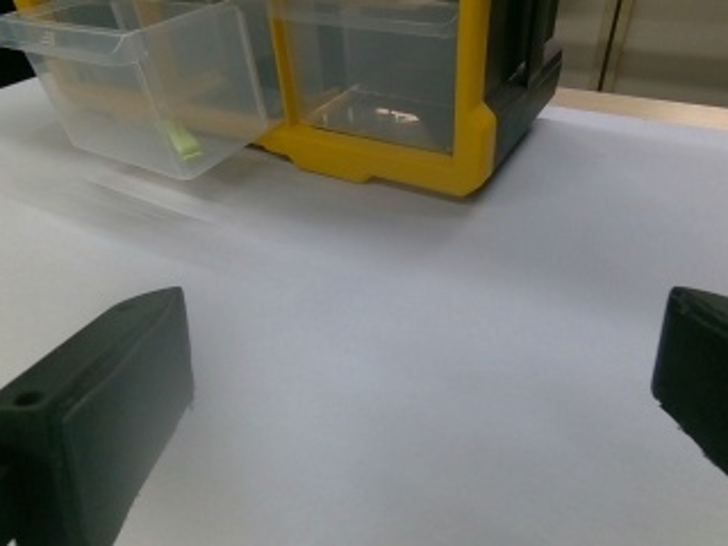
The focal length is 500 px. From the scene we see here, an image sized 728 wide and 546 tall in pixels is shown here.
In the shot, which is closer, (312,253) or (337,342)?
(337,342)

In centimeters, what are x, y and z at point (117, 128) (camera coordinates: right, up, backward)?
(-14.0, 8.2, -28.2)

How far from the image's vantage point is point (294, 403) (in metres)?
0.185

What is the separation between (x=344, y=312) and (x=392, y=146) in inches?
4.66

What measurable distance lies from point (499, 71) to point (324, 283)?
0.478 ft

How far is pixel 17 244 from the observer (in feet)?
0.928

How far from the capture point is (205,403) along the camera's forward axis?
188 millimetres

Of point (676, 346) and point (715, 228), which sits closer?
point (676, 346)

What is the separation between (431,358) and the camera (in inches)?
7.73

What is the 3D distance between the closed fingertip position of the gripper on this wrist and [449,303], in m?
0.110

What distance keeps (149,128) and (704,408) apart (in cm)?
26.9

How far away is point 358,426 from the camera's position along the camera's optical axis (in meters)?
0.175

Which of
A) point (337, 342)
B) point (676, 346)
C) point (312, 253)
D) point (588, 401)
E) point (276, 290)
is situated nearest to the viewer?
point (676, 346)

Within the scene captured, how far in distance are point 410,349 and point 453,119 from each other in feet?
0.424

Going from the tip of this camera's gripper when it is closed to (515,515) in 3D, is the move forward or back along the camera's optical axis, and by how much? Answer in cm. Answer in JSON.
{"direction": "forward", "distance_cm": 3.4}

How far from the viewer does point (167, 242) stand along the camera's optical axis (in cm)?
27.5

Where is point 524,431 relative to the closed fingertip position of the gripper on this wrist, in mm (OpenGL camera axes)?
(43, -48, -55)

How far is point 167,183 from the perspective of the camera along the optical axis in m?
0.328

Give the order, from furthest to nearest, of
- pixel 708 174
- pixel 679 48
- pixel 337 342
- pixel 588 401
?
pixel 679 48 > pixel 708 174 > pixel 337 342 > pixel 588 401

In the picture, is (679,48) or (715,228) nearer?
(715,228)

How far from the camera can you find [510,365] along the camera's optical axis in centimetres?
19.0

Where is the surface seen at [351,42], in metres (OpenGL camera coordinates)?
(-0.007, 0.127, -0.270)

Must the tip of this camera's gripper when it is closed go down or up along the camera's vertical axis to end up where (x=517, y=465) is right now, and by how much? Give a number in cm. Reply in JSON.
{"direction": "down", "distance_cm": 5.6}

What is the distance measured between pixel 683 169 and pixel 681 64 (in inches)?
48.61

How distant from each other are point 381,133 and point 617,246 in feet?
0.476

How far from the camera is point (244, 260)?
25.6 cm

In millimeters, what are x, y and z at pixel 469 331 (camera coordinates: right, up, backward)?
(44, -24, -205)
